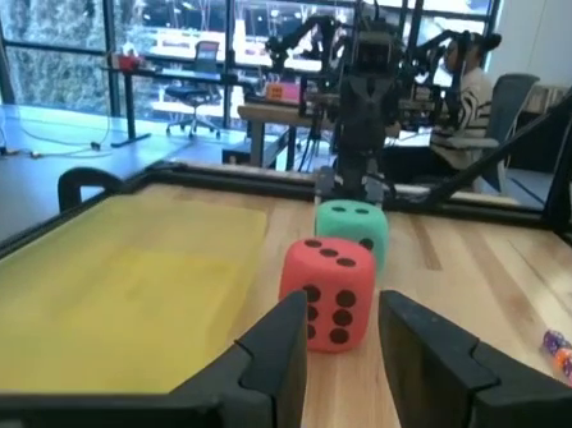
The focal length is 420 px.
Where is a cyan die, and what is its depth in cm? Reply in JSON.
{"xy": [351, 221], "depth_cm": 45.2}
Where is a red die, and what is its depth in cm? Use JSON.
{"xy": [328, 262], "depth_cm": 34.9}
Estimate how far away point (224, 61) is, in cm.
409.7
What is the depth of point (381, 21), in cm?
56.0
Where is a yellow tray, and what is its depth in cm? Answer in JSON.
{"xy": [100, 312], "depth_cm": 38.7}
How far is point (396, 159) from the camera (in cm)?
219.5
